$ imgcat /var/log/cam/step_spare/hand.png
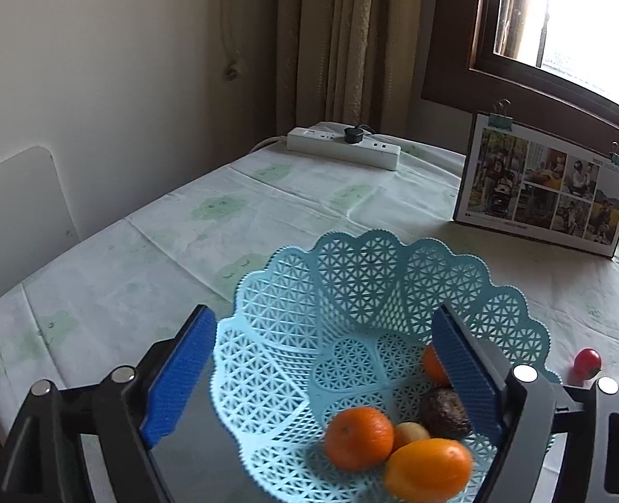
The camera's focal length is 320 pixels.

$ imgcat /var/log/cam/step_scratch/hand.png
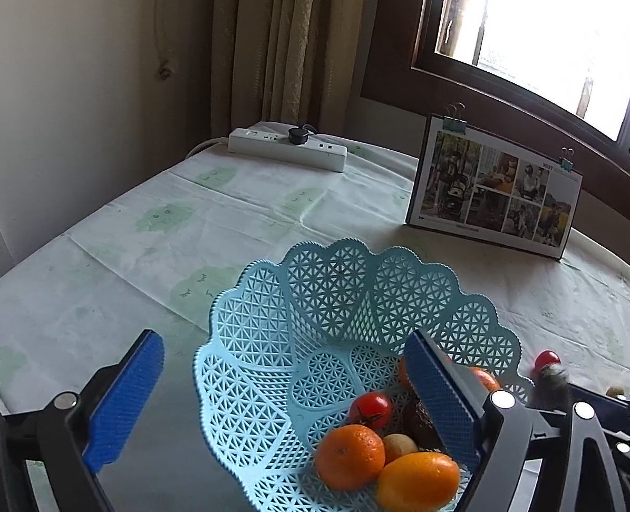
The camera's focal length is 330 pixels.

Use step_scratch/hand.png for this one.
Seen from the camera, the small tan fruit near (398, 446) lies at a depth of 0.159 meters.
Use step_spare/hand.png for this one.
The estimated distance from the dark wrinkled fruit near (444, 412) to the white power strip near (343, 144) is 0.417 meters.
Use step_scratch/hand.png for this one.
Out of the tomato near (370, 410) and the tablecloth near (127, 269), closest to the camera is the tomato.
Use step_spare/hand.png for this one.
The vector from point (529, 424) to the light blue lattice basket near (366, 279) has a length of 0.204 meters.
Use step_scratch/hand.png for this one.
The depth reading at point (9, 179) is 0.362 meters.
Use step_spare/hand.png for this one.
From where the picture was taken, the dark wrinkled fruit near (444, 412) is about 0.159 meters away.
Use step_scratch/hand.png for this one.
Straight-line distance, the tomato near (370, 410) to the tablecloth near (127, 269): 0.231 meters.
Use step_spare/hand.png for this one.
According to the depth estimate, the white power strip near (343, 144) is 0.481 meters from the camera.
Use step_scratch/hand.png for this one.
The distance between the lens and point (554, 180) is 0.374 meters.
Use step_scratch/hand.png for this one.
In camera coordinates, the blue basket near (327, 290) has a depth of 0.249 meters.
